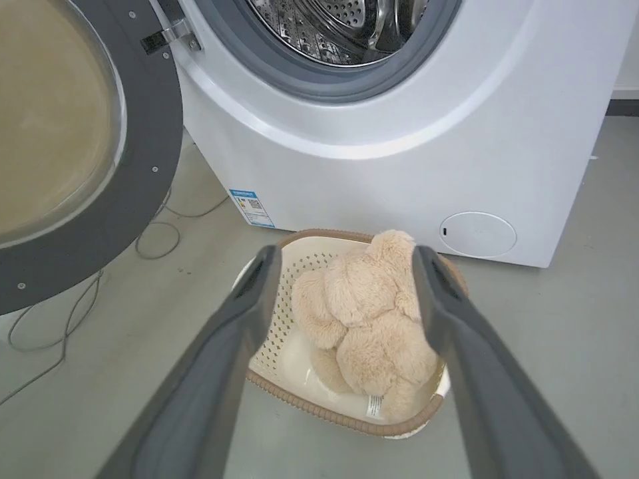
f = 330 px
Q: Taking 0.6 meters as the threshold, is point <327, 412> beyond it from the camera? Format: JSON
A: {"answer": false}
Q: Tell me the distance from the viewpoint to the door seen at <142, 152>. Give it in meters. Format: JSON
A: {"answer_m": 0.459}
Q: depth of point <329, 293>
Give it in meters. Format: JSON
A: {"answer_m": 0.447}
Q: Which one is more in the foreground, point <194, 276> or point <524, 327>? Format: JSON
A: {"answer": "point <524, 327>"}
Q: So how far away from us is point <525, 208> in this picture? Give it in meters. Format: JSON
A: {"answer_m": 0.430}
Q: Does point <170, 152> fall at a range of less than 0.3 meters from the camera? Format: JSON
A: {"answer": false}
